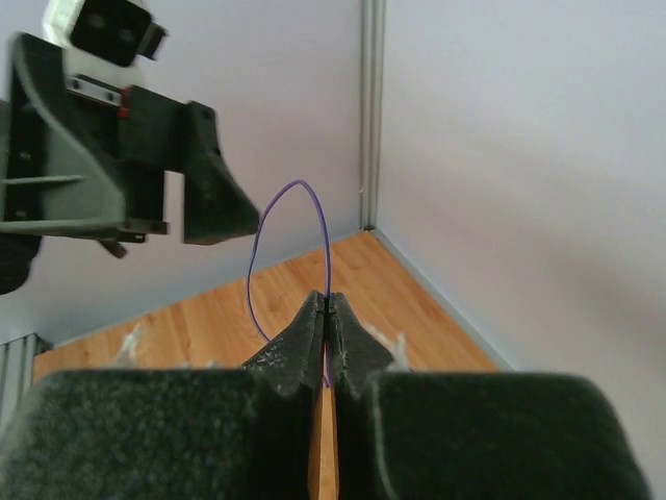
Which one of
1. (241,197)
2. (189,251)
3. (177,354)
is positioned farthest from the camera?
(189,251)

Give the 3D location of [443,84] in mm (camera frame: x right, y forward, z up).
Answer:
(173, 614, 248)

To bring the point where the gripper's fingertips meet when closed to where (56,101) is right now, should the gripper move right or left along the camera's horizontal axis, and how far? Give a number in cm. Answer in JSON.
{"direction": "left", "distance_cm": 13.2}

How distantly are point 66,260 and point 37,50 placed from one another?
0.612 meters

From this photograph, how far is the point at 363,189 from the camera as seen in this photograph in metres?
0.919

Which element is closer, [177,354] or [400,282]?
[177,354]

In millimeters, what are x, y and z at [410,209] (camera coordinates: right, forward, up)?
(162, 815, 75)

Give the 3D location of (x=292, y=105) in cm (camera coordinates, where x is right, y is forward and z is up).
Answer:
(-6.8, 73.7, 25.8)

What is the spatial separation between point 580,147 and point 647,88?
0.086 metres

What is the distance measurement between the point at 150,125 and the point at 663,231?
474 millimetres

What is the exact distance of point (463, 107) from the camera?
59.2 centimetres

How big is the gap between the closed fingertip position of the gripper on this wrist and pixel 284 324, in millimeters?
628

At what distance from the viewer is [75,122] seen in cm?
20.0

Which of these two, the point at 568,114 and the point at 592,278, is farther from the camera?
the point at 592,278

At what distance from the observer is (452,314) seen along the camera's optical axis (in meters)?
0.759

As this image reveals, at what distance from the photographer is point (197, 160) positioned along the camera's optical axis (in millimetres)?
274

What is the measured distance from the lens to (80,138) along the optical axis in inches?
7.57

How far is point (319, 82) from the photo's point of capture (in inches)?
28.93

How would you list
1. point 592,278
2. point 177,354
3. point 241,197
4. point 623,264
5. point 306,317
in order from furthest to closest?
point 177,354
point 592,278
point 623,264
point 241,197
point 306,317

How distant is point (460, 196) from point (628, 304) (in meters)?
0.284

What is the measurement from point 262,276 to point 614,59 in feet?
2.212

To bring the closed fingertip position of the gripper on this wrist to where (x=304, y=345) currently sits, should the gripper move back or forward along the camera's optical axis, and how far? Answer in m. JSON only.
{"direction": "back", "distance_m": 0.056}

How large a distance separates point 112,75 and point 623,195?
48.2cm

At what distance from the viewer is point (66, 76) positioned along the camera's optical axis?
0.215 meters

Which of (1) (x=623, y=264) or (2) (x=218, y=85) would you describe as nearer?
(1) (x=623, y=264)

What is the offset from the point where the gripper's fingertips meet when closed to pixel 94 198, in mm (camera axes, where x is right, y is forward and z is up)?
(-101, 34, 42)

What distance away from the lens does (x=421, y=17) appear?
0.612m
